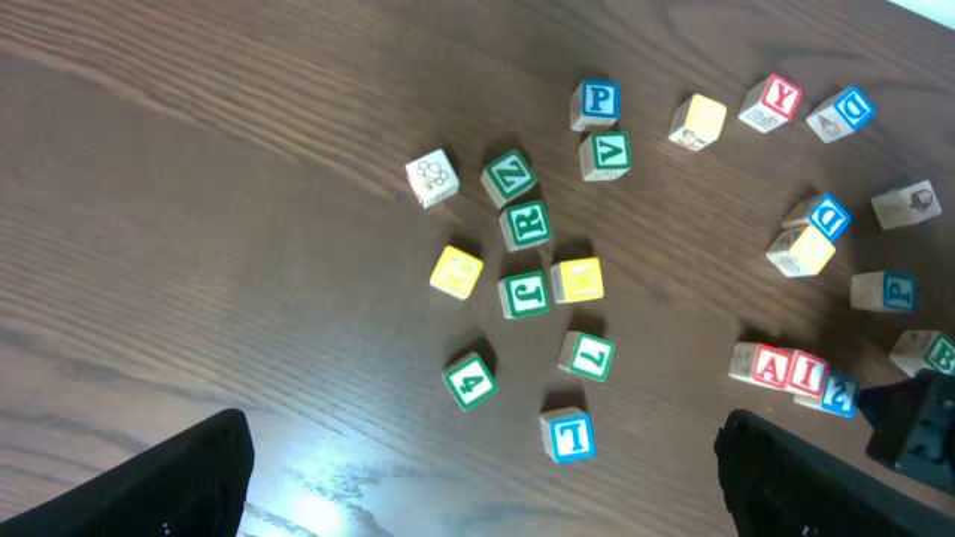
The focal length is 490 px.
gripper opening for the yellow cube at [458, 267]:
0.030m
